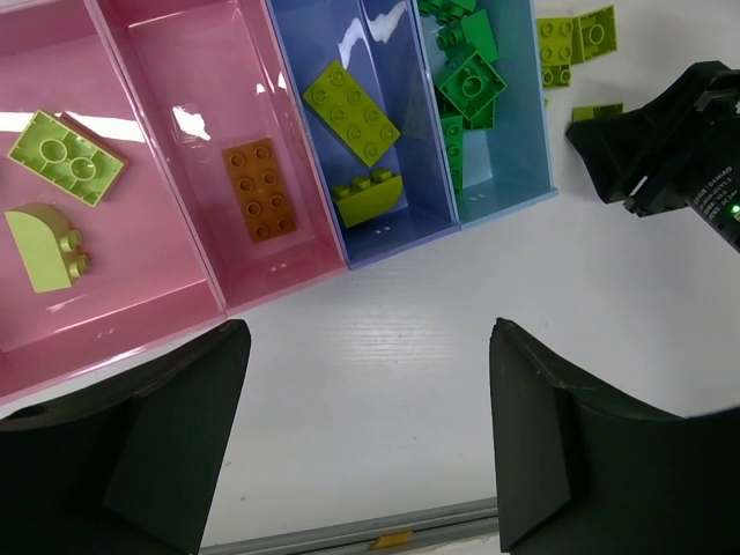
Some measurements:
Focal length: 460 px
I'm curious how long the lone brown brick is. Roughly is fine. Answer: 63 mm
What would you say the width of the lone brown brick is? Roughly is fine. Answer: 32 mm
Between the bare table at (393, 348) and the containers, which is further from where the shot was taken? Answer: The bare table
